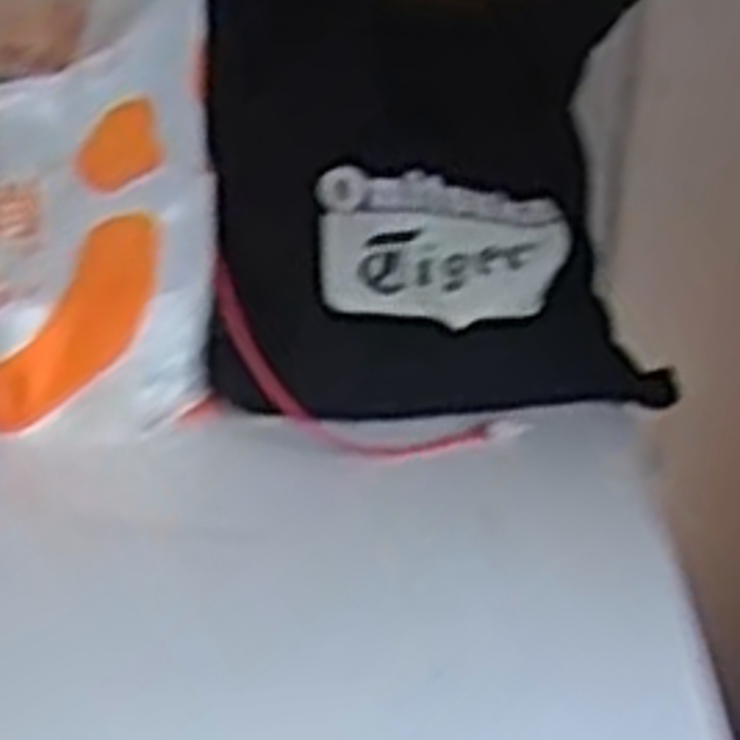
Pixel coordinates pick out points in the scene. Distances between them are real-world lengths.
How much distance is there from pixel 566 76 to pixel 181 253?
0.862 feet

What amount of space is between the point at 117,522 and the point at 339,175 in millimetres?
255

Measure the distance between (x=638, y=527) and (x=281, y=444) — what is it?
0.712 ft

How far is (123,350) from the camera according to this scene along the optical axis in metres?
1.066

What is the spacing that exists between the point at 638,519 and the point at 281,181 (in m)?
0.290

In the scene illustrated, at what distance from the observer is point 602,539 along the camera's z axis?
3.431 ft

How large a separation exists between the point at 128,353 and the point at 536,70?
0.291 meters

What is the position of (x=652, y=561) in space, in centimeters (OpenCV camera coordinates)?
(16.2, 11.0, 104.0)

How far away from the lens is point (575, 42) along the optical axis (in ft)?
3.643

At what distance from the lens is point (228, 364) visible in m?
1.095

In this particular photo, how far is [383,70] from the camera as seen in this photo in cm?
106.1

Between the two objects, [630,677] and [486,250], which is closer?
[630,677]

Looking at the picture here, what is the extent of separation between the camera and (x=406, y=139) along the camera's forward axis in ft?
3.540

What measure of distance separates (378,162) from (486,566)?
24.7 cm

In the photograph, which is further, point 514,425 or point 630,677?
point 514,425

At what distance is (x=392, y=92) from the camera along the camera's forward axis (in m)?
1.068

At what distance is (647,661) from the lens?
985 mm

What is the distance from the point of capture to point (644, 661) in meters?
0.986

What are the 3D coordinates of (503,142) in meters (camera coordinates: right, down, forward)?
(0.078, -0.133, 1.098)

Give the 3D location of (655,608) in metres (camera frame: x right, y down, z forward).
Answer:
(0.160, 0.134, 1.012)
